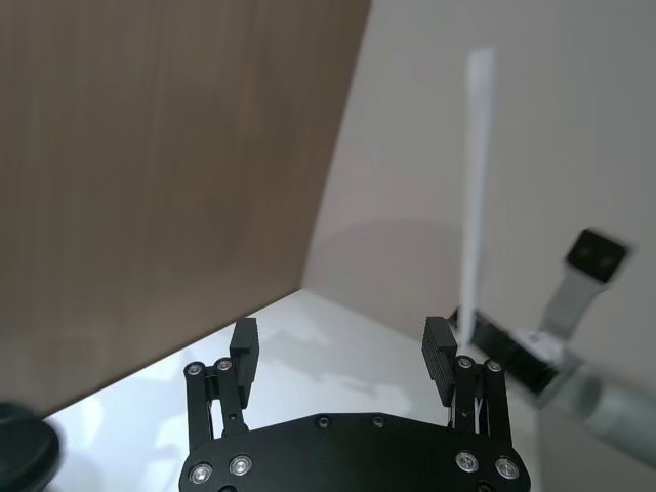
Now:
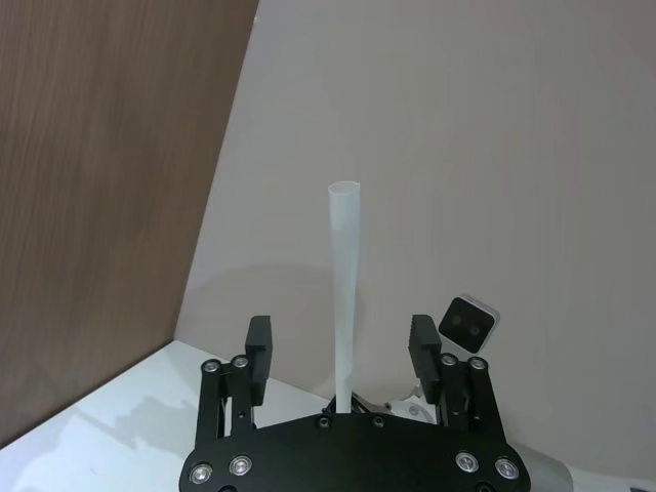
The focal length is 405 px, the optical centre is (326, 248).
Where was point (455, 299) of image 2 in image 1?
[583, 232]
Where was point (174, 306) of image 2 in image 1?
[302, 258]
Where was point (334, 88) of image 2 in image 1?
[456, 40]
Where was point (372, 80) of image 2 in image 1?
[497, 26]
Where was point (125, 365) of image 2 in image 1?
[263, 303]
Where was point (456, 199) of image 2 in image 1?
[591, 147]
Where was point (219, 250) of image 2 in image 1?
[342, 206]
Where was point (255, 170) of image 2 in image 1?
[376, 129]
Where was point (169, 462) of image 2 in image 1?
[301, 381]
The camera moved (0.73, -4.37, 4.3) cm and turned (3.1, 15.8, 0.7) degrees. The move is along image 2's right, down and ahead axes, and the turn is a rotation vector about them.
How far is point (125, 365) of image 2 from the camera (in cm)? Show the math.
Same point in image 1: (263, 303)
Lens distortion: small
Without the rotation = (263, 303) rotated by (-3.1, -15.8, -0.7) degrees = (140, 333)
Disparity in y = 333 - 365 = -32 px
Pixels from centre = 333 - 248 = 85 px
Depth = (focal length * move down - pixels from centre * move ahead) / disparity = (405 * (-4.37) - 85 * 4.3) / (-32) = (-1769.85 - 365.5) / (-32) = -2135.35 / (-32) = 66.7 cm
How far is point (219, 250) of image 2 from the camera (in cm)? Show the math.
Same point in image 1: (342, 206)
Lens distortion: small
Without the rotation = (342, 206) rotated by (-3.1, -15.8, -0.7) degrees = (228, 228)
Disparity in y = 228 - 250 = -22 px
Pixels from centre = 228 - 248 = -20 px
Depth = (focal length * move down - pixels from centre * move ahead) / disparity = (405 * (-4.37) - (-20) * 4.3) / (-22) = (-1769.85 - (-86)) / (-22) = -1683.85 / (-22) = 76.5 cm
